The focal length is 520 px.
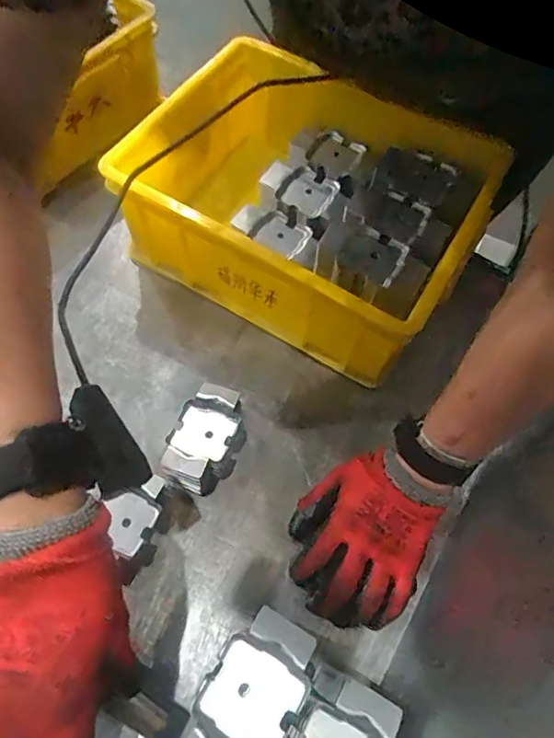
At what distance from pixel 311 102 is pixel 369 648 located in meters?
0.580

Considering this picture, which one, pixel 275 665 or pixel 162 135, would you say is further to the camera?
pixel 162 135

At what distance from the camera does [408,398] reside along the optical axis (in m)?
0.572

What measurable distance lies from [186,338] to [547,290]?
1.158 ft

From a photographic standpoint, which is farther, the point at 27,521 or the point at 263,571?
the point at 263,571

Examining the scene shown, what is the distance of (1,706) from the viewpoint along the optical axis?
238mm

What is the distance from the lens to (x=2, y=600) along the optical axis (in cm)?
25.3

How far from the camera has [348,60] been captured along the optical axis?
55.1 cm

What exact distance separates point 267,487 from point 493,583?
218 mm

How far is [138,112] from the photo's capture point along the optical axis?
67.2 cm

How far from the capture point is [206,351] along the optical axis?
544mm

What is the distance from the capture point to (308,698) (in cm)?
30.1

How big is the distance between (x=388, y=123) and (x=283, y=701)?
1.894 feet

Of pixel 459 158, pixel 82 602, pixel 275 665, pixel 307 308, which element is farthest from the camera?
pixel 459 158

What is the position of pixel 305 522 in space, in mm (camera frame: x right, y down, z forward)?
(25, 134, 453)

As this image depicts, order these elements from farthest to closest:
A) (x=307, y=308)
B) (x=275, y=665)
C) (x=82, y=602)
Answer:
(x=307, y=308) → (x=275, y=665) → (x=82, y=602)

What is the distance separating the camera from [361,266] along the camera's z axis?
49.0 centimetres

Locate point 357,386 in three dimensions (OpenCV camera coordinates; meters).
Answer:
(0.082, 0.018, 0.529)

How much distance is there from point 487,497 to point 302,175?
381 millimetres

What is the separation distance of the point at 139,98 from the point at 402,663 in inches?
27.15

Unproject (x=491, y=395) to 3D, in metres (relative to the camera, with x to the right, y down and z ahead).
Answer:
(0.149, 0.018, 0.358)

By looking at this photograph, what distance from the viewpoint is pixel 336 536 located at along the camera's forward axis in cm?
42.7
